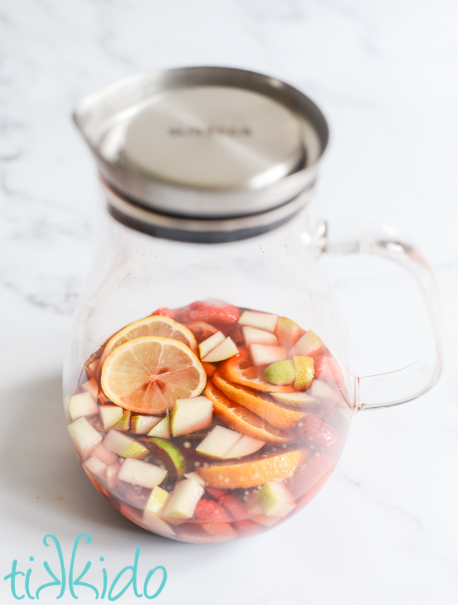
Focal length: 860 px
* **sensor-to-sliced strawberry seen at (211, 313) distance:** 19.4 inches
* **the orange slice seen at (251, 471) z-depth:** 16.3 inches
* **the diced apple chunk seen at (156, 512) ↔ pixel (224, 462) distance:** 1.6 inches
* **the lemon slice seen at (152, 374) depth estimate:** 17.8 inches
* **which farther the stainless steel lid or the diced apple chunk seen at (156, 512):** the diced apple chunk
